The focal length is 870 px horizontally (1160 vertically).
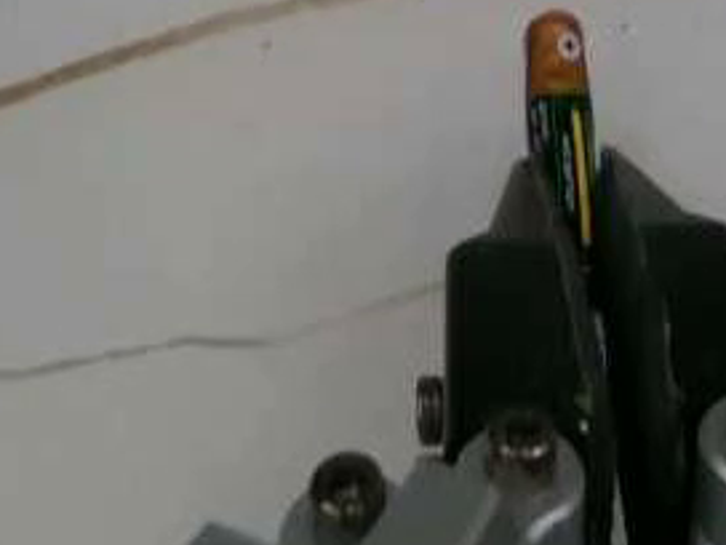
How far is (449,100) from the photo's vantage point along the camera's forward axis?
6.19 inches

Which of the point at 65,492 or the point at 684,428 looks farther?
the point at 65,492

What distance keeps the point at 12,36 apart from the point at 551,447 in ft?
0.515

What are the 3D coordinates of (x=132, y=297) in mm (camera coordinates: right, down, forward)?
(-38, 3, 154)

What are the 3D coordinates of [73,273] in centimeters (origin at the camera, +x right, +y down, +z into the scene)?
(-5.0, 0.0, 16.0)

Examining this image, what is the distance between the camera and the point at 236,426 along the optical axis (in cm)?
13.7

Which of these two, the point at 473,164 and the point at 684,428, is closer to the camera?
the point at 684,428

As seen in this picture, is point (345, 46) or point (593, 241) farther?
point (345, 46)

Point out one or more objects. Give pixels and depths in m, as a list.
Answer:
- small green-and-black battery (559,100): 0.131 m

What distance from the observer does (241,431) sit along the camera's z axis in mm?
136

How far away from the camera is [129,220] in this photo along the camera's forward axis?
0.163 meters

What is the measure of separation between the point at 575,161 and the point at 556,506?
0.182ft

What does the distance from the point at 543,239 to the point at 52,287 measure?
9.2 cm

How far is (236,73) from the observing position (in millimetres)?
175

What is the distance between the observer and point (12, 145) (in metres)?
0.181

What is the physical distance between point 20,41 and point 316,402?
0.105 metres

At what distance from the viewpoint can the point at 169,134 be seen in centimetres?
17.1

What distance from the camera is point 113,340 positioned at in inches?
5.95
